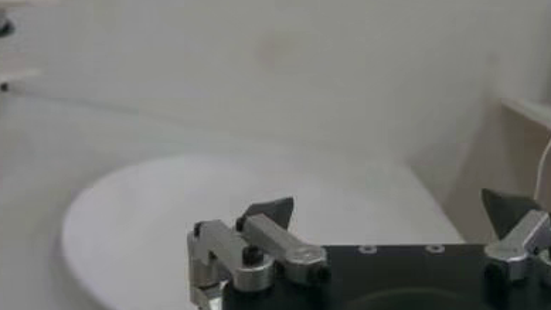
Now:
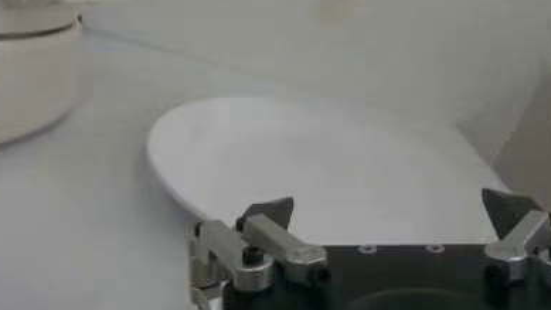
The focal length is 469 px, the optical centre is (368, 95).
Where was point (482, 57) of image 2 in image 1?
[427, 93]
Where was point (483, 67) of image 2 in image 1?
[429, 103]
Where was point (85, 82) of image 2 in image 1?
[6, 155]
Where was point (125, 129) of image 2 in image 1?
[45, 207]
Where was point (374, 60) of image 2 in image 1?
[319, 103]
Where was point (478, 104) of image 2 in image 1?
[426, 139]
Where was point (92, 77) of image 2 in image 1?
[15, 147]
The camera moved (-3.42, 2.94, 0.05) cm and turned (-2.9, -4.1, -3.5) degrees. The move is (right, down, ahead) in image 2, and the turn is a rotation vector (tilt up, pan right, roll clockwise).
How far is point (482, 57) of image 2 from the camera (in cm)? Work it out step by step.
Match in image 1: (427, 93)
Lens distortion: small
With the camera's turn undone = (427, 93) rotated by (2.9, 4.1, 3.5) degrees = (462, 74)
Disparity in x = 462 − 482 = -20 px
Pixels from centre = 462 − 368 = 94 px
Depth = (focal length × move right − pixels from centre × move ahead) / disparity = (469 × (-3.42) − 94 × 0.05) / (-20) = (-1603.98 − 4.7) / (-20) = -1608.68 / (-20) = 80.4 cm
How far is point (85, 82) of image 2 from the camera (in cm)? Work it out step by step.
Match in image 1: (6, 155)
Lens distortion: too large to triangulate
Depth by eye ≈ 51.8 cm
